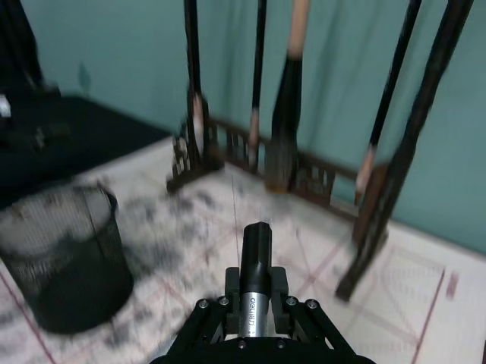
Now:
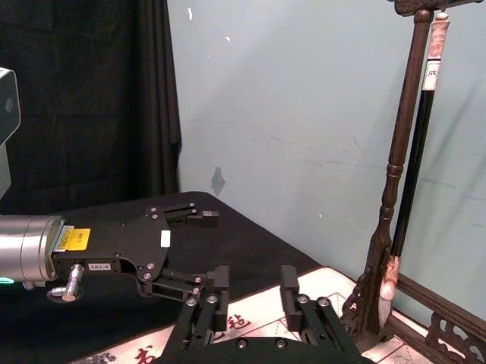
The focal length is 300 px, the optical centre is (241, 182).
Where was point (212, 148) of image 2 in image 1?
[70, 41]
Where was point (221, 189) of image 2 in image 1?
[89, 84]
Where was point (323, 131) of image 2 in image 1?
[162, 9]
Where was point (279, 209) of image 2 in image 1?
[143, 94]
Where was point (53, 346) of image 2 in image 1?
out of view
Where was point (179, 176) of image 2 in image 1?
[45, 80]
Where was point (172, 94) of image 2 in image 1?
out of view
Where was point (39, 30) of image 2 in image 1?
out of view
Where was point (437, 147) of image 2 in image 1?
[239, 13]
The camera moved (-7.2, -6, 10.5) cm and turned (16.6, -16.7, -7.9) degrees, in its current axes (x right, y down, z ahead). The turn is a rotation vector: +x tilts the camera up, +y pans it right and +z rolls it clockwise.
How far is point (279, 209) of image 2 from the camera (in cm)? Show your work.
In image 1: (143, 94)
Lens distortion: small
Corrected for the turn = (143, 94) rotated by (-16.6, 16.7, 7.9) degrees = (242, 180)
Shift in x = 242 - 279 = -37 px
Pixels from centre = 242 - 241 = 1 px
Depth = (focal length * move right - pixels from centre * move ahead) / shift = (300 * (-7.2) - 1 * 10.5) / (-37) = (-2160 - 10.5) / (-37) = -2170.5 / (-37) = 58.7 cm
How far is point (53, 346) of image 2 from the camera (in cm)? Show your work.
In image 1: out of view, so can't triangulate
Estimated depth ≈ 32.4 cm
